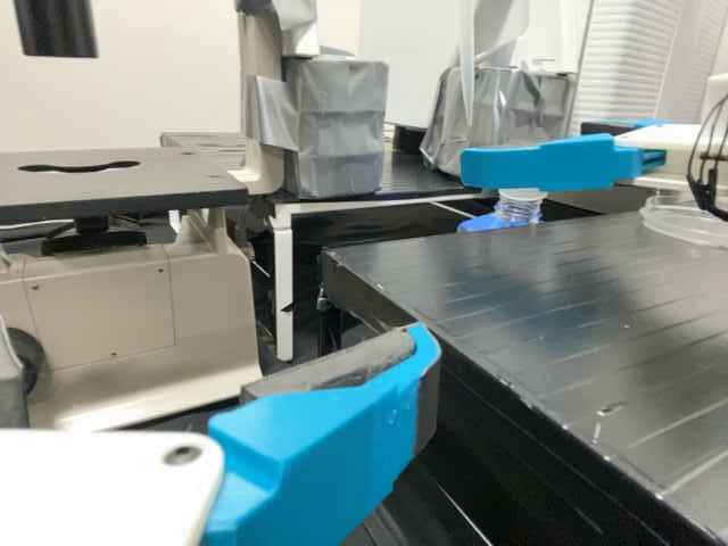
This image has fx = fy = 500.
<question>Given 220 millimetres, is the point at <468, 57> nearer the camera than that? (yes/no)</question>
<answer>No</answer>
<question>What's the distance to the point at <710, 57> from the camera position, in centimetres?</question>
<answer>Around 61.7 centimetres.</answer>
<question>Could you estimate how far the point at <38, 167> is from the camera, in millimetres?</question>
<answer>Estimated at 378 millimetres.</answer>
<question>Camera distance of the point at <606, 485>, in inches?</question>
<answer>Looks like 5.8 inches.</answer>
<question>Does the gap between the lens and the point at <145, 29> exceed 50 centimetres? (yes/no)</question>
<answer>Yes</answer>
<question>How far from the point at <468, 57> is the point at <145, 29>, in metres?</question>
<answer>Straight line: 0.700 metres.</answer>
